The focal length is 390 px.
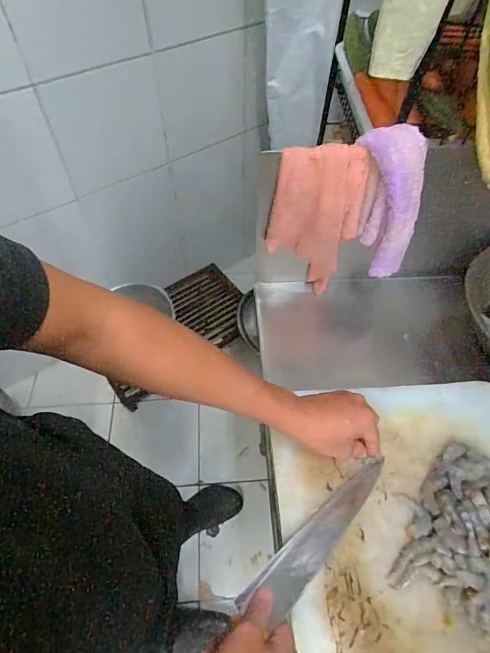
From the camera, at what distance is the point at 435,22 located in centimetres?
49.9

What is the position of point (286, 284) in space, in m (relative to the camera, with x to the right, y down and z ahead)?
(0.075, -0.076, 0.714)

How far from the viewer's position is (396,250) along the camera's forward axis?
0.582 meters

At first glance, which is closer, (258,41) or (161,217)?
(258,41)

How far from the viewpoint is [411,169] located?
0.506 meters

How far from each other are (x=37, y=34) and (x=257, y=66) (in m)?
0.581

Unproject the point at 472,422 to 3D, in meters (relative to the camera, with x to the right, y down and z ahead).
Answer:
(0.313, 0.132, 0.543)

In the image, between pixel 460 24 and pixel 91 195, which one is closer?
pixel 460 24

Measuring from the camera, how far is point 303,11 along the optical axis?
1009 millimetres

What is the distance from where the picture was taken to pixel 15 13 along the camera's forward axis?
35.27 inches

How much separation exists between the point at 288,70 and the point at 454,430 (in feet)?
3.442

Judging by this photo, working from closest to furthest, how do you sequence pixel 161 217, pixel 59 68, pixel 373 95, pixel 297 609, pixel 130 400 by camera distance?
pixel 297 609, pixel 373 95, pixel 59 68, pixel 130 400, pixel 161 217

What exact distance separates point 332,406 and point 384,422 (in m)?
0.137

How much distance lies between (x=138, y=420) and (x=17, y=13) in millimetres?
1176

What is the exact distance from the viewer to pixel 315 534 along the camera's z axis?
0.443 m

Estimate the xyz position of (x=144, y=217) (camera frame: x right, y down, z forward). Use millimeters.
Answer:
(-420, -454, 1647)

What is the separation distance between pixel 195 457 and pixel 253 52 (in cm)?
127.2

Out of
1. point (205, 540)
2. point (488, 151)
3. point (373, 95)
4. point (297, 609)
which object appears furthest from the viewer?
point (205, 540)

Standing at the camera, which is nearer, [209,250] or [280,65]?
[280,65]

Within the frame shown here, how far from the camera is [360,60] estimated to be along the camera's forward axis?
0.960 meters

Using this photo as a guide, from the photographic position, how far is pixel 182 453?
136.0 cm

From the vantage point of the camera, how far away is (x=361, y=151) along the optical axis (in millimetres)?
505

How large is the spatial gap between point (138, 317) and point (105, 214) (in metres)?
1.404
